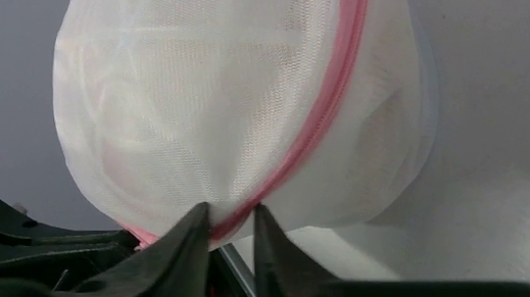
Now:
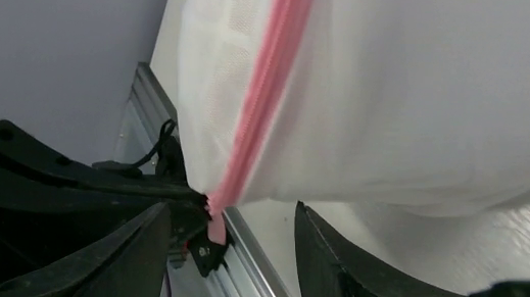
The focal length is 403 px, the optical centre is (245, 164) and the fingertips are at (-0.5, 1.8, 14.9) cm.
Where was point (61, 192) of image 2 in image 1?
[14, 249]
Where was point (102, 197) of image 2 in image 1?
[49, 250]
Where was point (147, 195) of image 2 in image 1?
[82, 242]
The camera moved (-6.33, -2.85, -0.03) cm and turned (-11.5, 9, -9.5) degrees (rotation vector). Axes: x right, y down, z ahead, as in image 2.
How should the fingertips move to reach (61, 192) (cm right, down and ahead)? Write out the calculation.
Same point in image 1: (14, 249)
Lens distortion: small
Without the rotation = (14, 249) rotated by (11.5, -9, 9.5) degrees = (-81, 123)
Disparity in x = -81 - 61 = -142 px
Pixels from centre = -81 - 245 = -326 px
Depth = (focal length * move right - pixels from centre * move ahead) / disparity = (403 * (-6.33) - (-326) * (-0.03)) / (-142) = (-2550.99 - 9.78) / (-142) = -2560.77 / (-142) = 18.0 cm
Right of the camera = (x - centre x) * depth / focal length = (61 - 245) * 18.0 / 403 = -8.2 cm
Down from the camera = (y - centre y) * depth / focal length = (192 - 164) * 18.0 / 403 = 1.3 cm
Offset = (right, down, depth) - fingertips = (-8.2, 1.3, 18.0) - (-0.5, 1.8, 14.9) = (-7.7, -0.5, 3.1) cm
Between the fingers? no
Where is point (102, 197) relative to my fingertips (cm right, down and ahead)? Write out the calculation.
Same point in image 1: (49, 250)
Lens distortion: small
Without the rotation = (49, 250) rotated by (11.5, -9, 9.5) degrees = (-39, 131)
Disparity in x = -39 - 102 = -141 px
Pixels from centre = -39 - 245 = -284 px
Depth = (focal length * move right - pixels from centre * move ahead) / disparity = (403 * (-6.33) - (-284) * (-0.03)) / (-141) = (-2550.99 - 8.52) / (-141) = -2559.51 / (-141) = 18.2 cm
Right of the camera = (x - centre x) * depth / focal length = (102 - 245) * 18.2 / 403 = -6.5 cm
Down from the camera = (y - centre y) * depth / focal length = (197 - 164) * 18.2 / 403 = 1.5 cm
Offset = (right, down, depth) - fingertips = (-6.5, 1.5, 18.2) - (-0.5, 1.8, 14.9) = (-6.0, -0.3, 3.3) cm
Between the fingers? no
